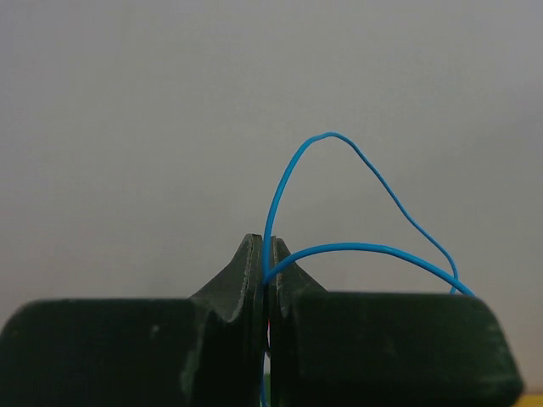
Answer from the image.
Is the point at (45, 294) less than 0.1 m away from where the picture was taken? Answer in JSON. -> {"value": false}
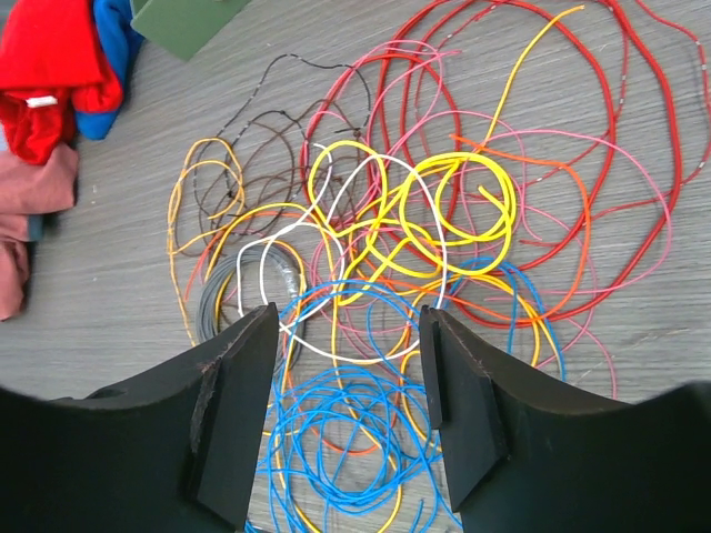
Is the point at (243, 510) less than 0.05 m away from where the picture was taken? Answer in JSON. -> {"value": false}
